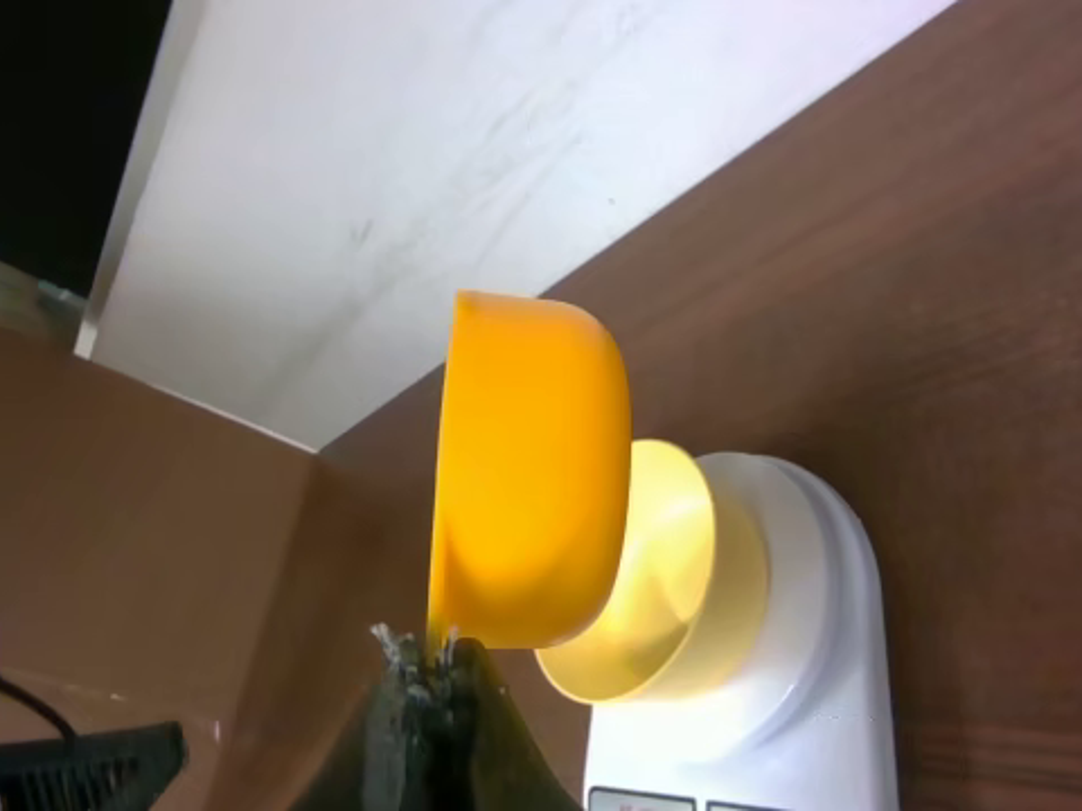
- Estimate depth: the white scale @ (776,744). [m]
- Approximately 0.289 m.
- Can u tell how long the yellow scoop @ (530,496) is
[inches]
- Probably 2.1 in.
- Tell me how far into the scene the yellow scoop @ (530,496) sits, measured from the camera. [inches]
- Close to 4.0 in.
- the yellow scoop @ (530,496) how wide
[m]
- It measures about 0.028 m.
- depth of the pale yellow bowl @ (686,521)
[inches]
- Around 13.9 in.
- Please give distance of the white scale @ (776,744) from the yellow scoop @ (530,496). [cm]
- Just about 25.4 cm.
